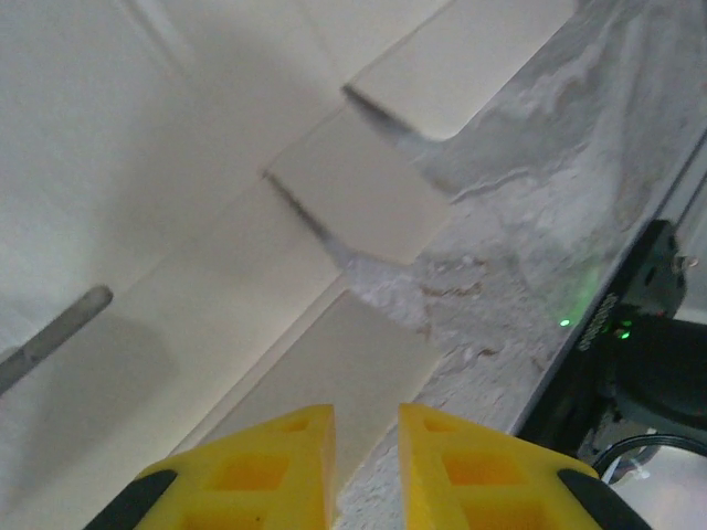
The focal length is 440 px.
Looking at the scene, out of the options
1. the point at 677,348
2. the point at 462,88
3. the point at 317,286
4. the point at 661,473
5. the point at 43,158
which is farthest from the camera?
the point at 661,473

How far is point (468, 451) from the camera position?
6.9 cm

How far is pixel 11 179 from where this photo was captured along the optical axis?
9.2cm

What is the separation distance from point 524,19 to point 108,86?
166 millimetres

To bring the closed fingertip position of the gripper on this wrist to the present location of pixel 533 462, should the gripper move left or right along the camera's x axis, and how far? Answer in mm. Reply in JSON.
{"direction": "right", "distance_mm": 25}

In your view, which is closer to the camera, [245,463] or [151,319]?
[245,463]

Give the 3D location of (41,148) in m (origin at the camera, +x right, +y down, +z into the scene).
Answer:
(-0.070, -0.026, 0.095)

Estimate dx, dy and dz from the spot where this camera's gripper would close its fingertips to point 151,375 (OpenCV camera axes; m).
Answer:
(-0.056, -0.006, 0.020)

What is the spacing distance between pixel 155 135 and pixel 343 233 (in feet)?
0.186

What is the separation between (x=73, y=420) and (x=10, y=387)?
16 millimetres

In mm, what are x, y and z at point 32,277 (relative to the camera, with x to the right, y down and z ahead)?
(-73, 3, 96)

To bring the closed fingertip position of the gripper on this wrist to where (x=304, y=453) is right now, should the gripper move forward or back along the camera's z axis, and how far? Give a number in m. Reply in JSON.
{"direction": "back", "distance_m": 0.025}

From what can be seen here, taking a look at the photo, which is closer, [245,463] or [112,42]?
[245,463]

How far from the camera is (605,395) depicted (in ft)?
0.778

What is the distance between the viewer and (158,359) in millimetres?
113

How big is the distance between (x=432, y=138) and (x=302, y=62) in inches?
2.03

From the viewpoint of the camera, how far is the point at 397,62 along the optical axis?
14.9cm

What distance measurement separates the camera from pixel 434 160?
0.164m

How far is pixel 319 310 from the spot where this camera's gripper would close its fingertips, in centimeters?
5.4

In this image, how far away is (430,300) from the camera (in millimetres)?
170

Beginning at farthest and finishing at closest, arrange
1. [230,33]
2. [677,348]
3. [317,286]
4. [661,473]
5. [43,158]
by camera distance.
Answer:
1. [661,473]
2. [677,348]
3. [317,286]
4. [230,33]
5. [43,158]

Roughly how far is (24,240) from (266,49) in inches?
3.09

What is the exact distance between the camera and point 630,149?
0.843ft

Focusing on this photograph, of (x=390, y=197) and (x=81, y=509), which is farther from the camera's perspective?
(x=390, y=197)

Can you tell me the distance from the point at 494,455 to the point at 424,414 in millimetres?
16

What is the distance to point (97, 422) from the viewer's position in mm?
106

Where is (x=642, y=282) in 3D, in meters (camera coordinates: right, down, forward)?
(0.176, 0.010, 0.266)
